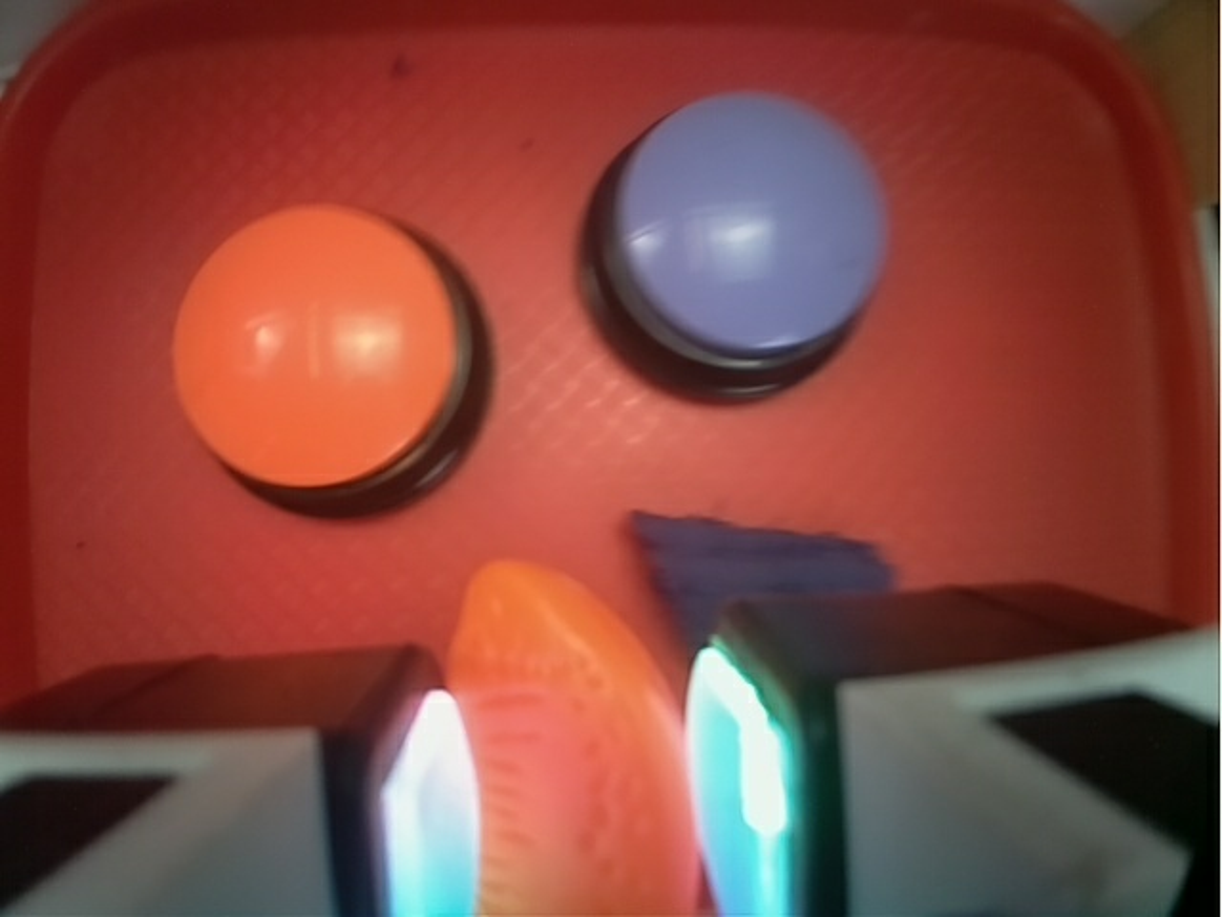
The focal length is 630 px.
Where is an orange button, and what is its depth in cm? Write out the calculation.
Location: (316, 335)
Endpoints: (174, 346), (457, 346)
Span in the image = 457 − 174 = 283 px
True span ≈ 7.0 cm
Distance from the camera = focal length × true span ÷ span in the image = 630 × 7.0 ÷ 283 = 15.6 cm
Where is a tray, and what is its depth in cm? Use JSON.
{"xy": [1012, 425], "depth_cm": 19.8}
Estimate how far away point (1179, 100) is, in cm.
19.9
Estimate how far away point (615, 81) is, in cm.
19.4
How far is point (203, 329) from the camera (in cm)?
15.0
